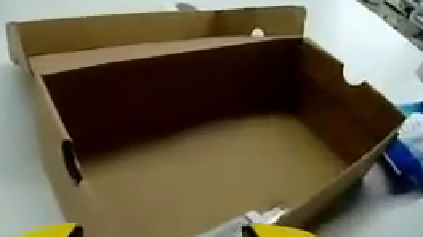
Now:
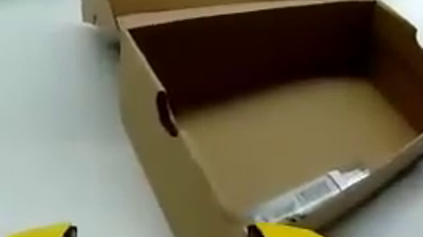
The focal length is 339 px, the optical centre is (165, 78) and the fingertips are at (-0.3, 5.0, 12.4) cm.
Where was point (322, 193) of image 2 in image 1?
[237, 233]
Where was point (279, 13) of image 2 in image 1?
[199, 55]
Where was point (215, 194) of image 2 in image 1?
out of view
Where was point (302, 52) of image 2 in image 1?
[224, 91]
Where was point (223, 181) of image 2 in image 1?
[126, 231]
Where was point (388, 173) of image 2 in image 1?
[312, 209]
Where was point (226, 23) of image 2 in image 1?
[144, 66]
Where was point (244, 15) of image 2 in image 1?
[162, 58]
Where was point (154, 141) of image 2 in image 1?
[64, 186]
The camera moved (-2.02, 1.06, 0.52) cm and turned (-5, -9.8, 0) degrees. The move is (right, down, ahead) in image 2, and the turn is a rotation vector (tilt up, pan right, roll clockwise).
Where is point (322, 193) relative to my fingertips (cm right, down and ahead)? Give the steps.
Same point in image 1: (237, 233)
Lens distortion: too large to triangulate
Depth ≈ 20.2 cm
Right of the camera ≈ 10.6 cm
Down from the camera ≈ 7.7 cm
Offset = (right, down, depth) - fingertips = (10.6, 7.7, 20.2) - (-0.3, 5.0, 12.4) = (10.9, 2.7, 7.8) cm
Between the fingers? no
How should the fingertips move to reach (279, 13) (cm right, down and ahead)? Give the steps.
Same point in image 1: (199, 55)
Lens distortion: too large to triangulate
Depth ≈ 27.3 cm
Right of the camera ≈ 9.7 cm
Down from the camera ≈ -5.5 cm
Offset = (right, down, depth) - fingertips = (9.7, -5.5, 27.3) - (-0.3, 5.0, 12.4) = (10.0, -10.5, 14.9) cm
Between the fingers? no
